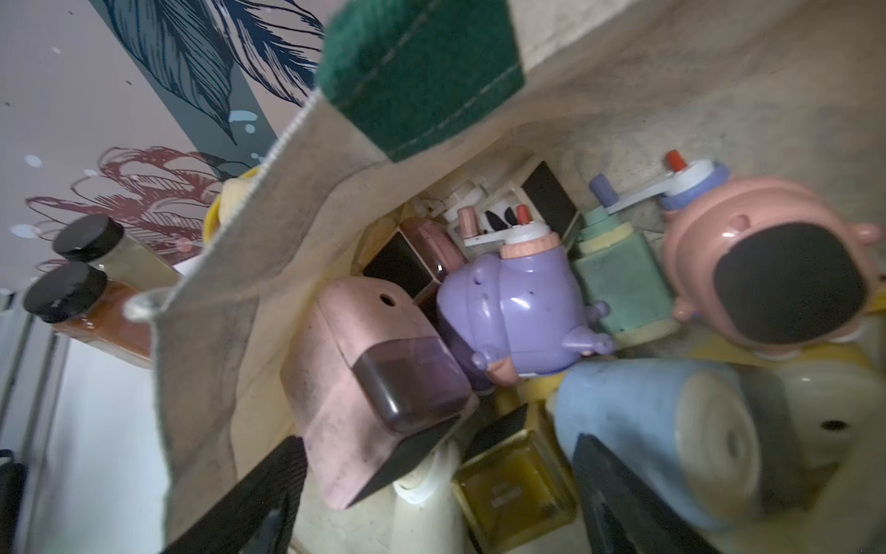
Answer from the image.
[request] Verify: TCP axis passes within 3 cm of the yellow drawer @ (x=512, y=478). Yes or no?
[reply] no
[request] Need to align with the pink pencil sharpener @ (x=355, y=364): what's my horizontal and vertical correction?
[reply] left: 3.6 cm and up: 0.0 cm
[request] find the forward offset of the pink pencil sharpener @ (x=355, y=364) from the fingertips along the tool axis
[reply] 3.5 cm
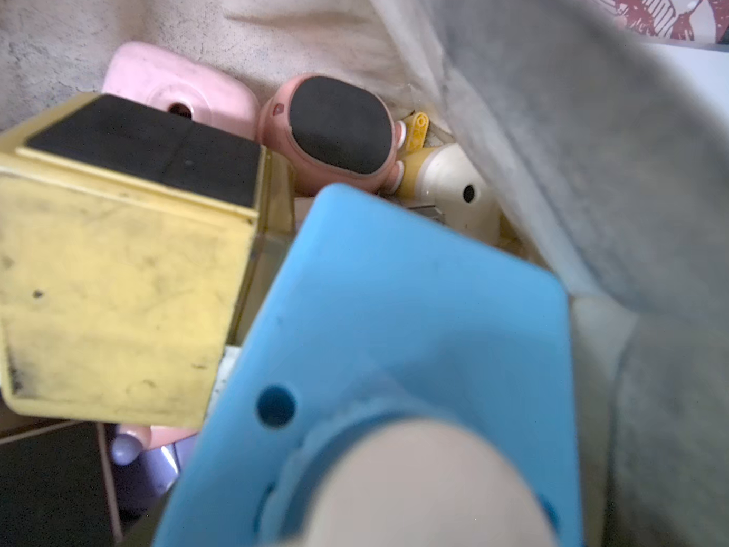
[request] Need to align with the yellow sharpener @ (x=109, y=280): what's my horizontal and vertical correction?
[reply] left: 5.1 cm and up: 5.0 cm
